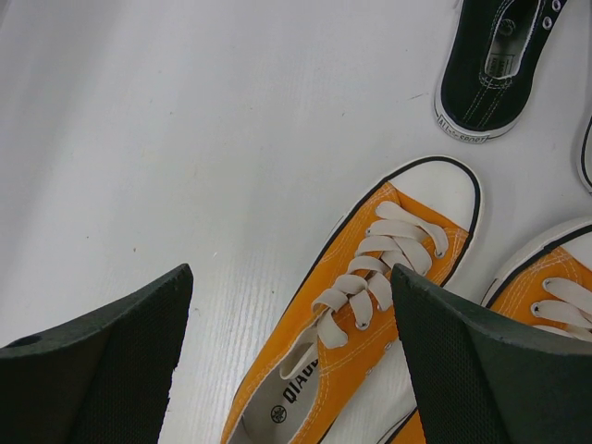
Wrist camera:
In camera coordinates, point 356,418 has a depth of 25 cm.
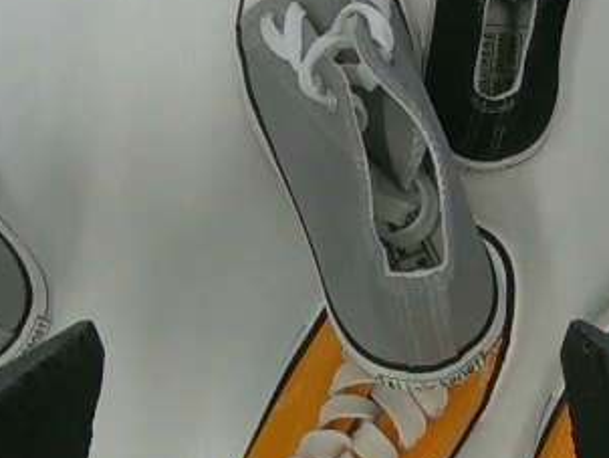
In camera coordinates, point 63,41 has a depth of 44 cm.
